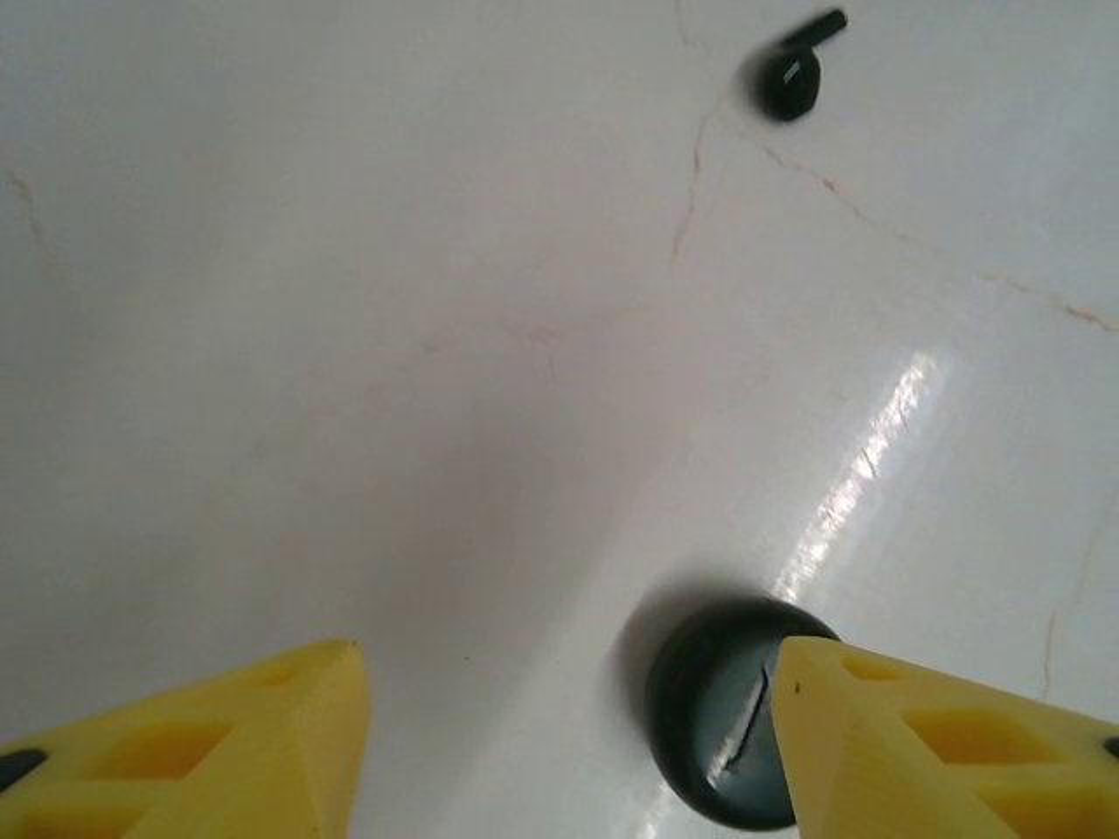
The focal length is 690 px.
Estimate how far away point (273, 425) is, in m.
0.156
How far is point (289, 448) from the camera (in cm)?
15.6
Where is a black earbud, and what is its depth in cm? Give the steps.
Position in the image: (791, 70)
Opposite edges: (772, 49), (819, 68)
Size in pixels = sqrt((819 - 772)^2 + (68 - 49)^2) = 51 px
Real size ≈ 1.3 cm
Distance = focal length * real size / size in pixels = 690 * 1.3 / 51 = 17.6 cm
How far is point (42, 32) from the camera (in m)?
0.155
